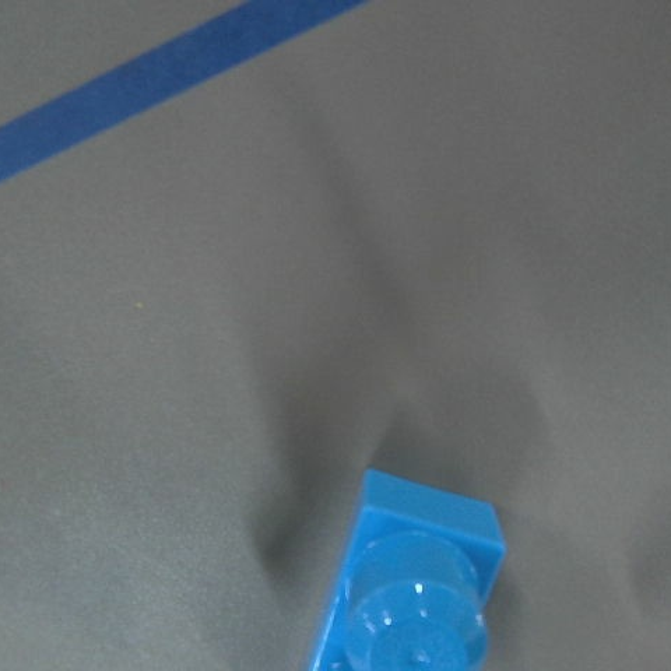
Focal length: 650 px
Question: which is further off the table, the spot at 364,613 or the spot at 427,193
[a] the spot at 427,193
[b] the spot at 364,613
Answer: [b] the spot at 364,613

